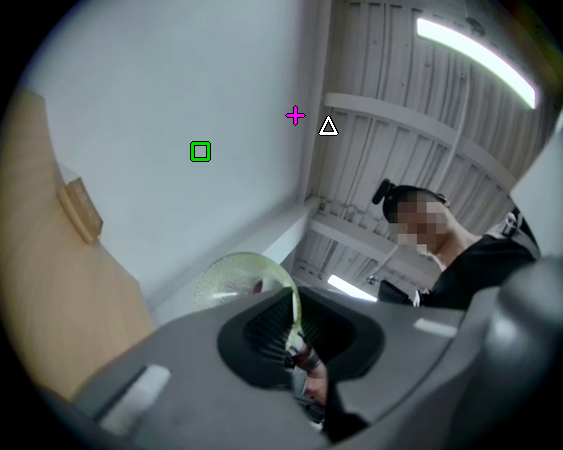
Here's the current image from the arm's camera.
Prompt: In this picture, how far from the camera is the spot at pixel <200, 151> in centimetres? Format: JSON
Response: {"answer_cm": 58.0}

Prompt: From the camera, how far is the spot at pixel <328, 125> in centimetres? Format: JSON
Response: {"answer_cm": 135.7}

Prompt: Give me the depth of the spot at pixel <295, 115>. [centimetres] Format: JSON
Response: {"answer_cm": 103.2}

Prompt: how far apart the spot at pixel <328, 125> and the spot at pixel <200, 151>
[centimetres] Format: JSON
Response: {"answer_cm": 147.9}

